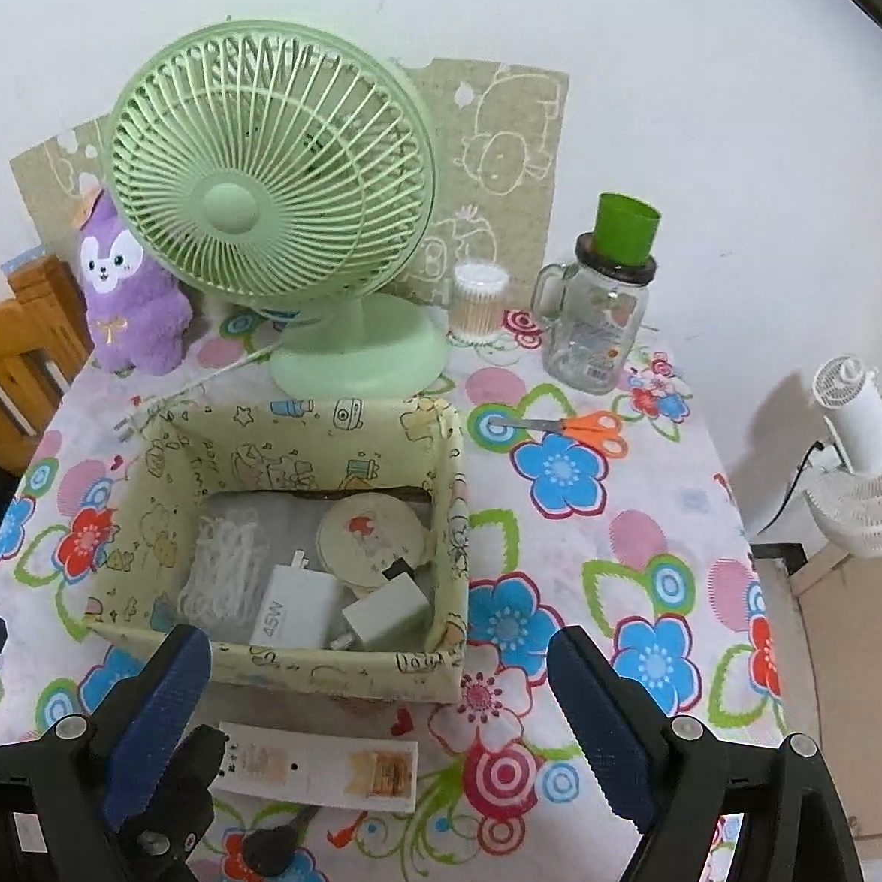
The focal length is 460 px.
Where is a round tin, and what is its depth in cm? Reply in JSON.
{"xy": [370, 535], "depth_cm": 31.5}
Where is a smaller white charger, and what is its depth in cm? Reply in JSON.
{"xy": [385, 610], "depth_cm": 25.7}
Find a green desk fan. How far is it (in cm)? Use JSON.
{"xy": [269, 171], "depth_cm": 18.8}
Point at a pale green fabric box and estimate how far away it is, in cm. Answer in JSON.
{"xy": [427, 667], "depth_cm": 18.9}
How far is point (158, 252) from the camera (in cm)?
27.6
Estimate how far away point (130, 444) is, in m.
0.404
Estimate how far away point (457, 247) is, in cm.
43.4
